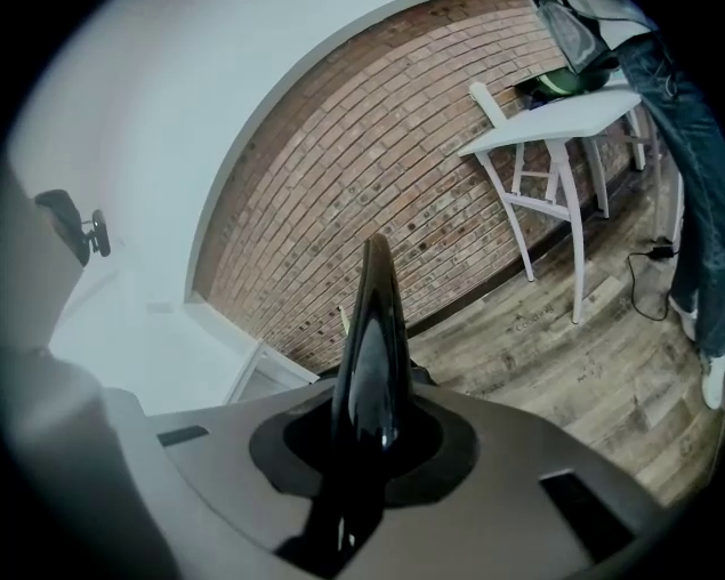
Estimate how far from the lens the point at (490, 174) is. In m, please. 0.477 m
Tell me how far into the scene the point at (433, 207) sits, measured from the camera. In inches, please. 26.8 in
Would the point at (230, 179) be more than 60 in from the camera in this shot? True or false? False
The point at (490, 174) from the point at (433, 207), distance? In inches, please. 10.7 in
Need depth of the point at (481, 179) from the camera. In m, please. 0.583 m
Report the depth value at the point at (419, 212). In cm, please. 70.4 cm
